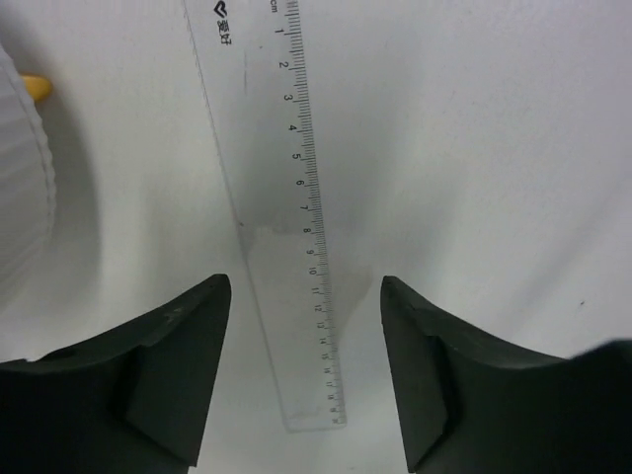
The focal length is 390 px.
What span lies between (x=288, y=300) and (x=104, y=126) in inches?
3.88

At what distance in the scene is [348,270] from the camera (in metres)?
0.164

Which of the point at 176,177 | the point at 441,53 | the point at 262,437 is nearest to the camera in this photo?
the point at 441,53

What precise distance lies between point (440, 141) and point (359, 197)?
35 millimetres

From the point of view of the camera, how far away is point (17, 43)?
0.121 meters

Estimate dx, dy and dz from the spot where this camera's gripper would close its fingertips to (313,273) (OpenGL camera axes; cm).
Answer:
(0.4, 0.3, -1.5)

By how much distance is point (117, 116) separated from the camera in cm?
13.2

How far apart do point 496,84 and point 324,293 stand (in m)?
0.103

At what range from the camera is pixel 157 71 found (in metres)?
0.125

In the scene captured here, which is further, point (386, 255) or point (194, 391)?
point (386, 255)

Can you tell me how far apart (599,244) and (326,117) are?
0.122m

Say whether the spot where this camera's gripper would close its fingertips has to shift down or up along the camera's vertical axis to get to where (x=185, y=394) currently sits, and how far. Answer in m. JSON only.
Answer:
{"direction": "down", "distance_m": 0.025}

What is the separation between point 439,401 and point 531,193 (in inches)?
3.92

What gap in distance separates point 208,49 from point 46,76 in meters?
0.055

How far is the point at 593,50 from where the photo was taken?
12.0 cm

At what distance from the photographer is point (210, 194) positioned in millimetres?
147

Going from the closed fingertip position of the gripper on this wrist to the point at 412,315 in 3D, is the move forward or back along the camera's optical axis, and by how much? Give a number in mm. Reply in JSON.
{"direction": "back", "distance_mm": 47}

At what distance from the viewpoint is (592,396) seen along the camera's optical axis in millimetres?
40

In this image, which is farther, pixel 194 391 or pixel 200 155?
pixel 200 155

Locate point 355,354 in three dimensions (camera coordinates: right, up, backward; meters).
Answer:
(0.018, -0.055, -0.189)

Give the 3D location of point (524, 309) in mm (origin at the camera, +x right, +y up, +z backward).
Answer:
(93, -30, -173)

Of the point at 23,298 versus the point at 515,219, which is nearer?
the point at 515,219

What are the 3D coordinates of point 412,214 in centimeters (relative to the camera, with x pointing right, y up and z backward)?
(3.6, 1.1, -15.0)

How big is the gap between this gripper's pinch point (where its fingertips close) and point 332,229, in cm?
2.5

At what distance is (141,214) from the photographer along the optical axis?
5.97 inches

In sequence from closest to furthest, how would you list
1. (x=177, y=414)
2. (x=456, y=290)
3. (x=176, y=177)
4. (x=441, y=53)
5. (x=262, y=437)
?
(x=177, y=414) → (x=441, y=53) → (x=176, y=177) → (x=456, y=290) → (x=262, y=437)

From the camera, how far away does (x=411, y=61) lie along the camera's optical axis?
12.2 cm
